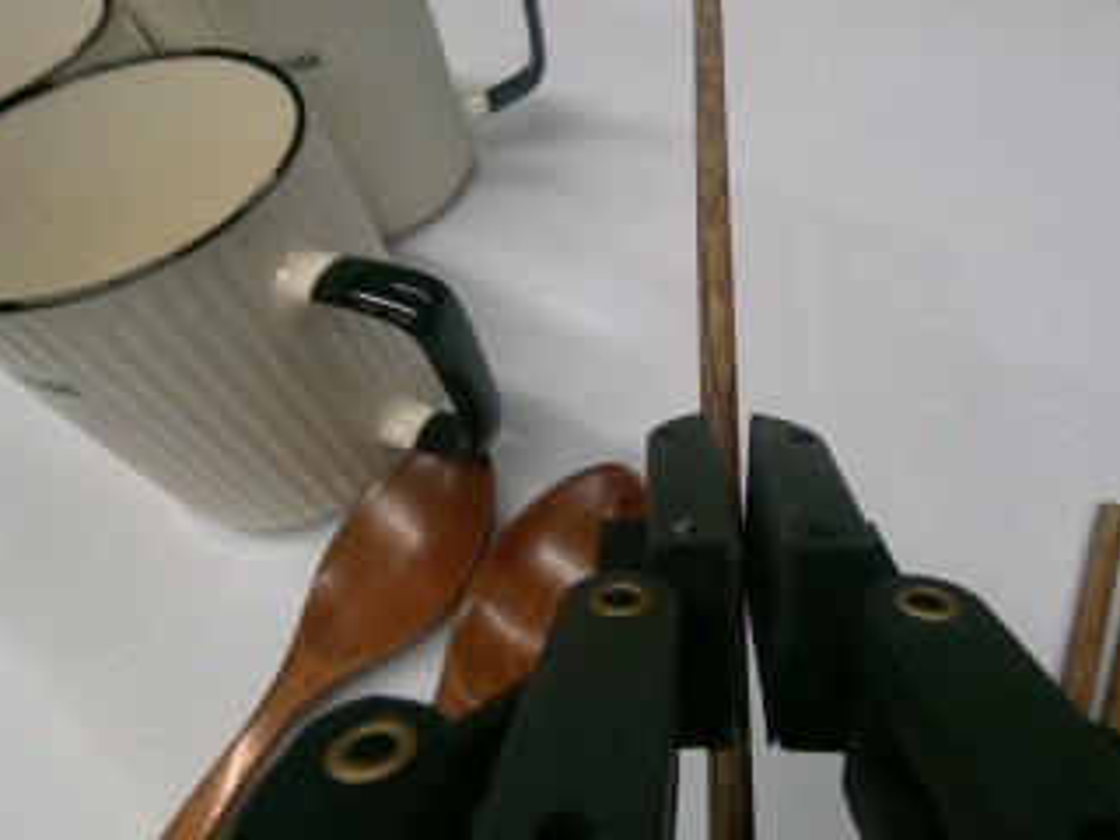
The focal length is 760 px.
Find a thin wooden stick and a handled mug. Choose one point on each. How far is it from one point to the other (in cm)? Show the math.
Thin wooden stick: pixel (729, 761), depth ≈ 8.3 cm
Handled mug: pixel (141, 215), depth ≈ 20.4 cm
Difference across the image ≈ 17.4 cm
Depth difference = 20.4 − 8.3 = 12.1 cm
Total distance = √(difference across the image² + depth difference²) = √(17.4² + 12.1²) = 21.2 cm
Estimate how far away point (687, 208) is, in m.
0.281
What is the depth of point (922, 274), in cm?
25.0
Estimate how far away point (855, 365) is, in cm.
23.1
